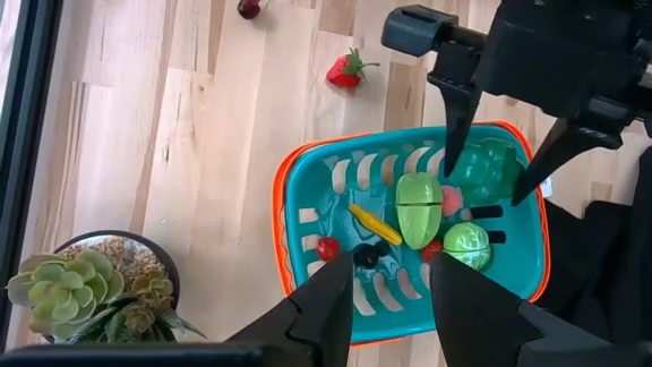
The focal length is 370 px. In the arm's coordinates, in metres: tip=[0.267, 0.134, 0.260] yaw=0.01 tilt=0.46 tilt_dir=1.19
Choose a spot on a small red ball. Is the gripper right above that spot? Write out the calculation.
Small red ball: pixel (328, 246)
Where the gripper would land: (326, 246)
Offset right in the picture ≈ 0.002 m
Offset up in the picture ≈ 0.001 m
Picture right, in the arm's axes = (cos(yaw), sin(yaw)) = (cos(0.01), sin(0.01)) = (1.000, 0.010)
Picture up, in the arm's axes = (-sin(yaw), cos(yaw)) = (-0.010, 1.000)
Move = offset right × picture right + offset up × picture up = 0.002 × (1.000, 0.010) + 0.001 × (-0.010, 1.000) = (0.002, 0.001) m
Goal = tip + move = (0.267, 0.134) + (0.002, 0.001) = (0.269, 0.135) m
Length of the move = √(0.002² + 0.001²) = 0.002 m
Lined up (within 0.02 m)? 0.002 < 0.02, so yes
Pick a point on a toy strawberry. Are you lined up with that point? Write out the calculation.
Toy strawberry: pixel (350, 69)
Where the gripper would land: (326, 246)
Offset right in the picture ≈ 0.021 m
Offset up in the picture ≈ 0.176 m
Picture right, in the arm's axes = (cos(yaw), sin(yaw)) = (cos(0.01), sin(0.01)) = (1.000, 0.010)
Picture up, in the arm's axes = (-sin(yaw), cos(yaw)) = (-0.010, 1.000)
Move = offset right × picture right + offset up × picture up = 0.021 × (1.000, 0.010) + 0.176 × (-0.010, 1.000) = (0.019, 0.176) m
Goal = tip + move = (0.267, 0.134) + (0.019, 0.176) = (0.286, 0.310) m
Length of the move = √(0.019² + 0.176²) = 0.177 m
Lined up (within 0.02 m)? 0.177 ≥ 0.02, so no
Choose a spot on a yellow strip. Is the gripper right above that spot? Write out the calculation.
Yellow strip: pixel (376, 222)
Where the gripper would land: (326, 246)
Offset right in the picture ≈ 0.051 m
Offset up in the picture ≈ 0.024 m
Picture right, in the arm's axes = (cos(yaw), sin(yaw)) = (cos(0.01), sin(0.01)) = (1.000, 0.010)
Picture up, in the arm's axes = (-sin(yaw), cos(yaw)) = (-0.010, 1.000)
Move = offset right × picture right + offset up × picture up = 0.051 × (1.000, 0.010) + 0.024 × (-0.010, 1.000) = (0.051, 0.025) m
Goal = tip + move = (0.267, 0.134) + (0.051, 0.025) = (0.318, 0.159) m
Length of the move = √(0.051² + 0.025²) = 0.057 m
Lined up (within 0.02 m)? 0.057 ≥ 0.02, so no
